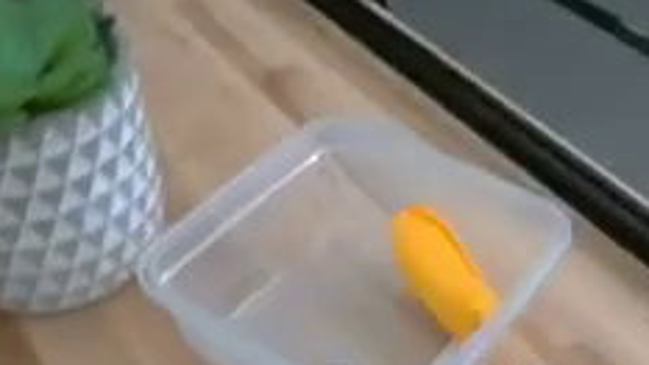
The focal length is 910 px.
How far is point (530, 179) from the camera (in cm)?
58.6
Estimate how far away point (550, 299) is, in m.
0.515
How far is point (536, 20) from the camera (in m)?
2.389
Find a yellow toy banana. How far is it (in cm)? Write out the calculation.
Location: (444, 280)
Opposite edges: (410, 291), (467, 251)
Size in the image = √((467 - 410)² + (291 - 251)²) = 70 px
Real size ≈ 3.8 cm
Distance = focal length × real size / size in the image = 910 × 3.8 / 70 = 49.4 cm
